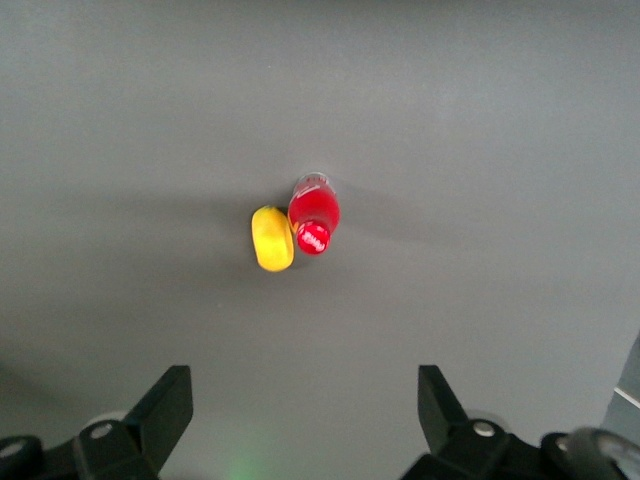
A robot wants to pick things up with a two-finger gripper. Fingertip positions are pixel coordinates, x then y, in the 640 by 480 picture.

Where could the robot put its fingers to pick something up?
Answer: [[285, 220], [341, 221]]

